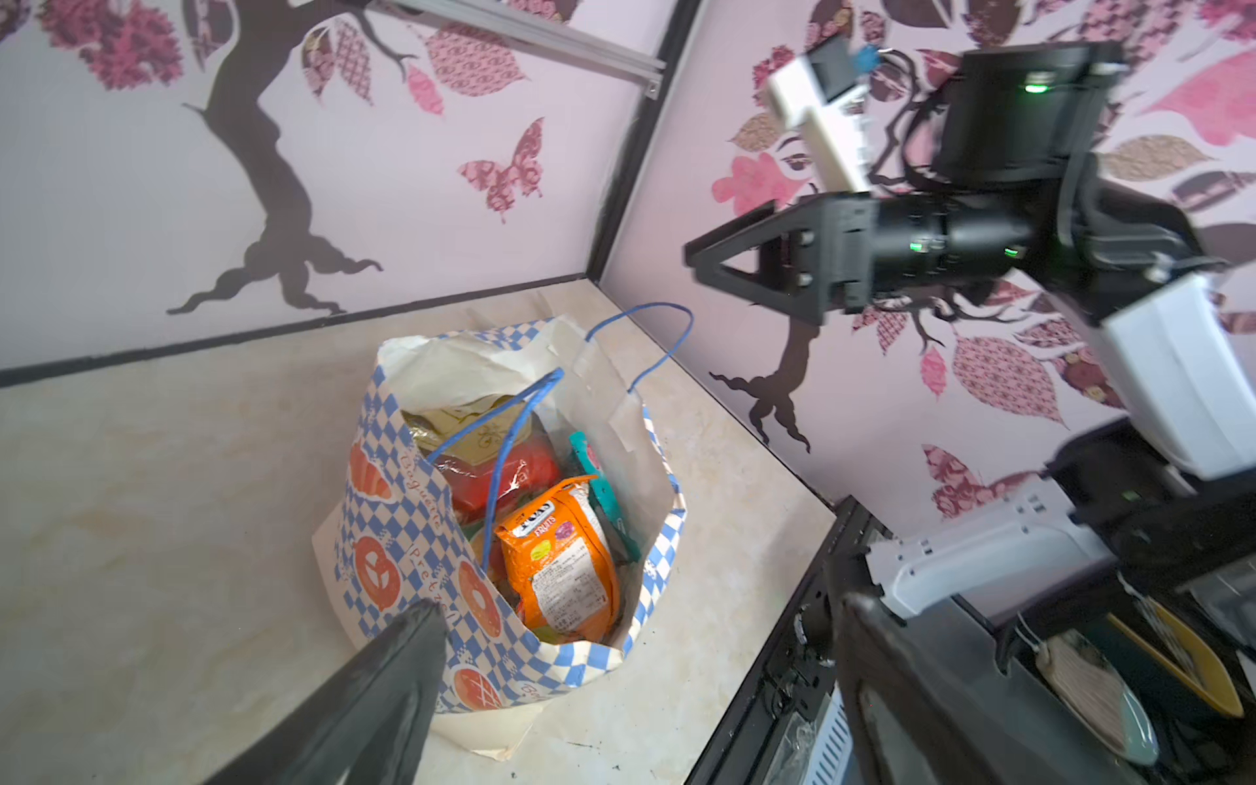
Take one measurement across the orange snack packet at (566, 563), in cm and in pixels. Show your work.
Real span: about 8.4 cm
Edge pixels: (507, 576), (610, 554)
Span in the image = sqrt((610 - 507)^2 + (576 - 554)^2) = 105 px
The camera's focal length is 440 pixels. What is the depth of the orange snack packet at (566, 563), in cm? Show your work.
Distance from the camera = focal length * real span / span in the image = 440 * 8.4 / 105 = 35.2 cm
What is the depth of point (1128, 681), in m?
0.751
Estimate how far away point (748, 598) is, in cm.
59.7
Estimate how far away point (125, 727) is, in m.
0.322
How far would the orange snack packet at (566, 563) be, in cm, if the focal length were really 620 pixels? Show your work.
Distance from the camera = focal length * real span / span in the image = 620 * 8.4 / 105 = 49.6 cm
